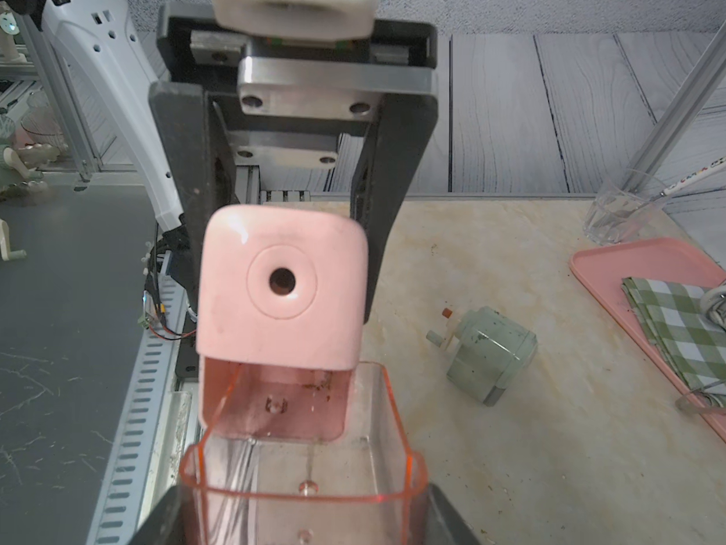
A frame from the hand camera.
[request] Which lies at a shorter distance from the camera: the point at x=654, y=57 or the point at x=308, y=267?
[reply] The point at x=308, y=267
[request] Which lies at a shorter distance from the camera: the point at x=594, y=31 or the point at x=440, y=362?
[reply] The point at x=440, y=362
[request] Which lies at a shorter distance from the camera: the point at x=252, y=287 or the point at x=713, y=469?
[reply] The point at x=252, y=287
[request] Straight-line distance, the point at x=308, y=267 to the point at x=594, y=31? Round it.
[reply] 71 cm
